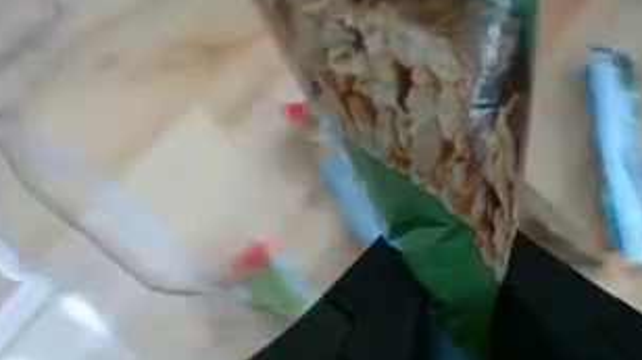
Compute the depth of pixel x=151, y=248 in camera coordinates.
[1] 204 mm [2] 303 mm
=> [2]
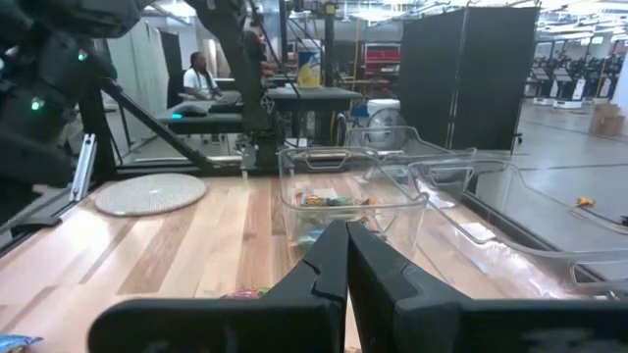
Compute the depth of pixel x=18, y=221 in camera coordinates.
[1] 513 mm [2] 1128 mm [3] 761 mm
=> [1]
